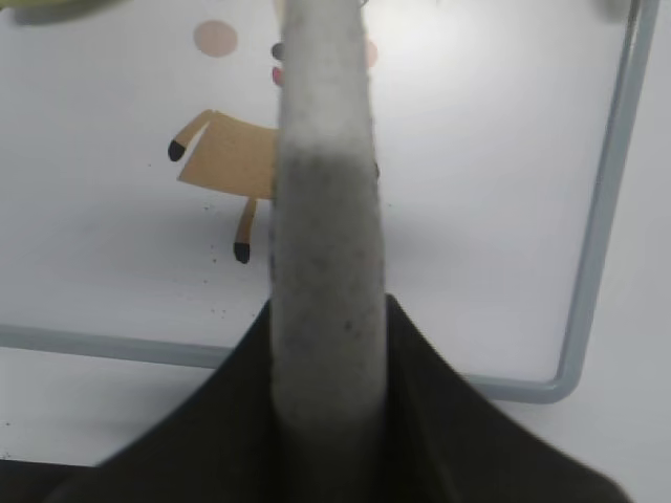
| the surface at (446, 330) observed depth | 179mm |
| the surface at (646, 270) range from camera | 175mm |
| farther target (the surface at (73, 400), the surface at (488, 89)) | the surface at (73, 400) |
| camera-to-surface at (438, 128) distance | 164mm |
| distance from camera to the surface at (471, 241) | 172mm |
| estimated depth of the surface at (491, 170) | 167mm |
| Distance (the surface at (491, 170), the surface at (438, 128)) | 22mm |
